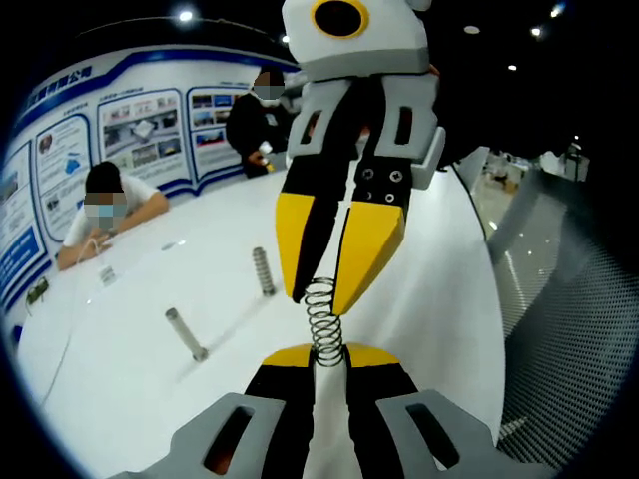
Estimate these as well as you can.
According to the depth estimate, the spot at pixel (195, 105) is 1.592 m from the camera.
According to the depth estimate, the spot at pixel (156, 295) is 0.236 m from the camera.
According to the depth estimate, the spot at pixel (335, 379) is 0.137 m from the camera.
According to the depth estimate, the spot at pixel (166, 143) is 1.478 m from the camera.
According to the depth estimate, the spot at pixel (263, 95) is 1.263 m from the camera.
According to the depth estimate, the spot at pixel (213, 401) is 0.115 m from the camera.
